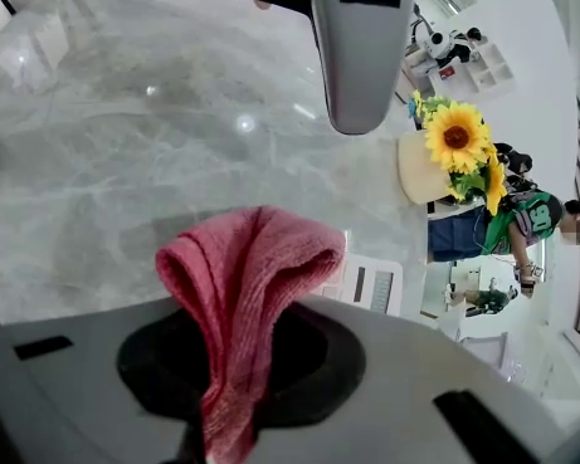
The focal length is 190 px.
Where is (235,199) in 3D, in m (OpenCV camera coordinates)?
(-0.036, -0.022, 0.122)

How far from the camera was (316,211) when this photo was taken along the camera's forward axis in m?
0.17

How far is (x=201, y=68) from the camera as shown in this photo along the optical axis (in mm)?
99

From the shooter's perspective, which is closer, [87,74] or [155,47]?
[87,74]

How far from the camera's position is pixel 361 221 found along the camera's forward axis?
218 mm

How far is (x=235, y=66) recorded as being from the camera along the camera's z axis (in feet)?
0.38

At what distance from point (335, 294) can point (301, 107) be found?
17.1 centimetres

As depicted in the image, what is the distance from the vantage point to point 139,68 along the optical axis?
0.231ft

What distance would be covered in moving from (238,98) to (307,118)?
0.244 feet

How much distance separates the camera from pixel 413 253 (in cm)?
33.0

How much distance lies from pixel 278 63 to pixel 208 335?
0.23 meters

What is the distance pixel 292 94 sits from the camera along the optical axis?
6.12 inches

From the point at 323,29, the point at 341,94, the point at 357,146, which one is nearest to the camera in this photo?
the point at 323,29

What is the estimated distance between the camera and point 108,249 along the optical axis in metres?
0.07

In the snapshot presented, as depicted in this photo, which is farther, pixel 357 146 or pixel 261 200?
pixel 357 146

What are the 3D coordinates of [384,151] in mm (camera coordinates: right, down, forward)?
(149, -116, 269)

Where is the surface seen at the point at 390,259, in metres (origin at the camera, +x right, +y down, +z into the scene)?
(0.142, 0.042, 0.267)

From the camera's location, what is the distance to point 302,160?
0.527ft

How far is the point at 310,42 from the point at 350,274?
283 millimetres

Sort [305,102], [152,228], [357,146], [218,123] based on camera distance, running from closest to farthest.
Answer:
[152,228] < [218,123] < [305,102] < [357,146]

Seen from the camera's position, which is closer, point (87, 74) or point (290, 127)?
point (87, 74)

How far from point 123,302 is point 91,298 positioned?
0.062ft

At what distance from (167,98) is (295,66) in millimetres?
147
